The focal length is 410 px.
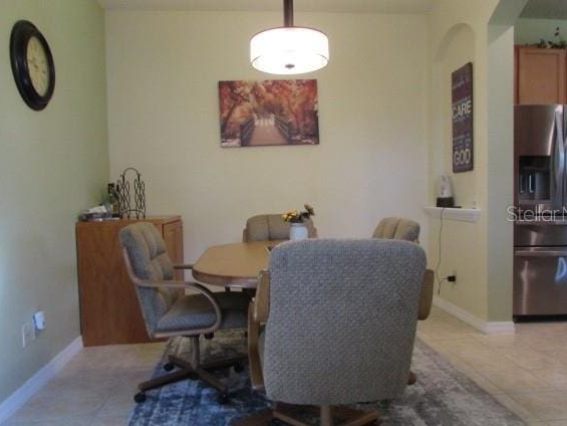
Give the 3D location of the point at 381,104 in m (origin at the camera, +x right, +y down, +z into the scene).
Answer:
(0.94, -1.03, 3.98)

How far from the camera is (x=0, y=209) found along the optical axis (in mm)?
2037

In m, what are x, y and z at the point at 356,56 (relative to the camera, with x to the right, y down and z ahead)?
(0.69, -1.48, 3.93)

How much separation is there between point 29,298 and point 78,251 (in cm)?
67

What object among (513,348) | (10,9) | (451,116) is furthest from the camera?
(451,116)

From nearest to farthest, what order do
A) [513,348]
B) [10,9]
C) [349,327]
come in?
[349,327]
[10,9]
[513,348]

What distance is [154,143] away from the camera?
12.4ft

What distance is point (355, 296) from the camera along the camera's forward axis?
1.26 meters

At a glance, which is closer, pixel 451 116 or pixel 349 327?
pixel 349 327

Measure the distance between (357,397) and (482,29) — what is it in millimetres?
2833

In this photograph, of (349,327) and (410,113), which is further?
(410,113)

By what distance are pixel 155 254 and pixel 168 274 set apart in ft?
0.69

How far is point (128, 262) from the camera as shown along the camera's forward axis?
6.54ft

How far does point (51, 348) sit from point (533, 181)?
362 cm

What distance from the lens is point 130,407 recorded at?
6.83ft

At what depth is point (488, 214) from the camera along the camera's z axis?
120 inches

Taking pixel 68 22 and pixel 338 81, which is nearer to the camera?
pixel 68 22

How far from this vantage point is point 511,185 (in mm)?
3062

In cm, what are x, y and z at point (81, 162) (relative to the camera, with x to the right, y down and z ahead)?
(-151, -38, 308)

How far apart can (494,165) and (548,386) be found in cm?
151

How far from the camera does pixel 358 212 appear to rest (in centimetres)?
399

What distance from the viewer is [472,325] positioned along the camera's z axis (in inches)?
128

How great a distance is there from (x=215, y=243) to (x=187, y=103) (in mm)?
1308
